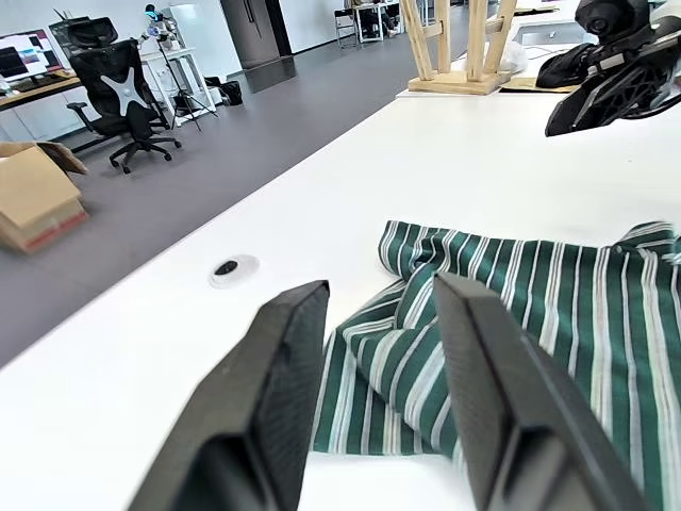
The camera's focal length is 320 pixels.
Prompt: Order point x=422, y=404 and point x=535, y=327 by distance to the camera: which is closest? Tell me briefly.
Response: Measured from the camera, the closer of point x=422, y=404 and point x=535, y=327 is point x=422, y=404.

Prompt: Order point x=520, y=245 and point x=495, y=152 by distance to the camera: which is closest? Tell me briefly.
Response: Measured from the camera, the closer of point x=520, y=245 and point x=495, y=152 is point x=520, y=245.

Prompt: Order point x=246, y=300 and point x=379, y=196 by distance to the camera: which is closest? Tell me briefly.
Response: Measured from the camera, the closer of point x=246, y=300 and point x=379, y=196 is point x=246, y=300.

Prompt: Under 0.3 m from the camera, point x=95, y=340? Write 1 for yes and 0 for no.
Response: 0

